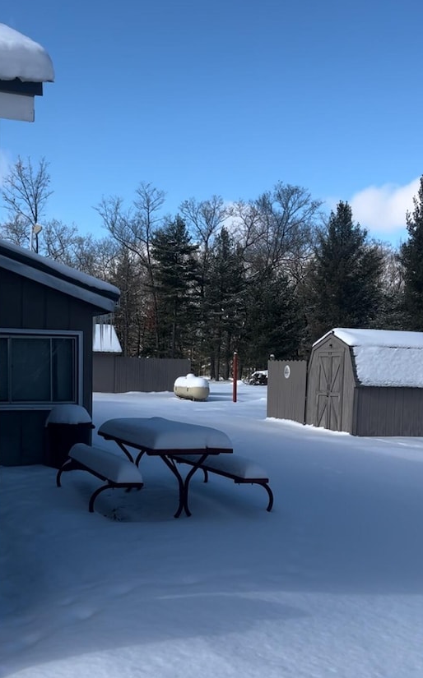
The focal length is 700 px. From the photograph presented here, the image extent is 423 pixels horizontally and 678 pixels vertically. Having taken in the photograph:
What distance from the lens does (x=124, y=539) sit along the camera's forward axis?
18.9 ft

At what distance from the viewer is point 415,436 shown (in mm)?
16506

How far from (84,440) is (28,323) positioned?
5.83 feet

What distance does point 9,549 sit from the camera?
5.40 m

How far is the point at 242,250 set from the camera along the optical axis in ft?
160

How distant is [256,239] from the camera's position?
2166 inches

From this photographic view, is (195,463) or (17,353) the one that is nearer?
(195,463)

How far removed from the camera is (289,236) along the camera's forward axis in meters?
55.3

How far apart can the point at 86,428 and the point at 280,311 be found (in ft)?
108

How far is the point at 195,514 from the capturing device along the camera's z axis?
6918 mm

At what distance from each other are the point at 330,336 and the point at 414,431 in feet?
9.93

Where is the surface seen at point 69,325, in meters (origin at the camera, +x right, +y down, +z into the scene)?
(-1.99, -0.18, 9.78)

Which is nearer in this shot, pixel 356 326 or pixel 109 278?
pixel 356 326

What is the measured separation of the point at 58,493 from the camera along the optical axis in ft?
24.9

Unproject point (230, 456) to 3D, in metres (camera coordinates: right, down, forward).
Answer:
(0.20, 1.27, 7.53)

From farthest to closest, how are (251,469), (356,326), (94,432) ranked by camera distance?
(356,326)
(94,432)
(251,469)

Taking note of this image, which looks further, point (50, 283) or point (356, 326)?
point (356, 326)

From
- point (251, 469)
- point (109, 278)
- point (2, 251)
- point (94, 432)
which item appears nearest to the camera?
point (251, 469)

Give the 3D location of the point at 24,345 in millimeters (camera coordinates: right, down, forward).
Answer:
(-2565, 91, 9564)

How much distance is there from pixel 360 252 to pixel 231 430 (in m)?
29.0

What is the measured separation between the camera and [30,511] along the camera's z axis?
21.8 ft

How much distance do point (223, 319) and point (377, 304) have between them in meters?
10.0

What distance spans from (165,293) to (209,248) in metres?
7.60
